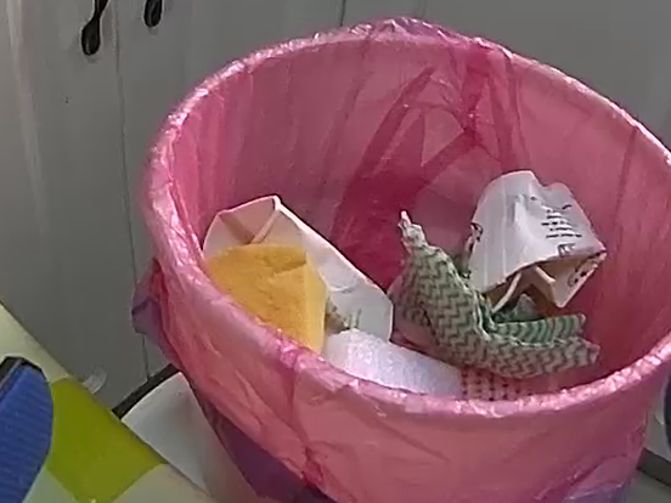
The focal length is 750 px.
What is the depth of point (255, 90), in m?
0.364
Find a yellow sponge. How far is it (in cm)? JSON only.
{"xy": [271, 280], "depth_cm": 32.2}
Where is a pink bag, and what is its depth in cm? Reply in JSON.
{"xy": [359, 126], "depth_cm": 41.5}
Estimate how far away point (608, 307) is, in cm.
35.5
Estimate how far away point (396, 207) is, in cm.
45.3
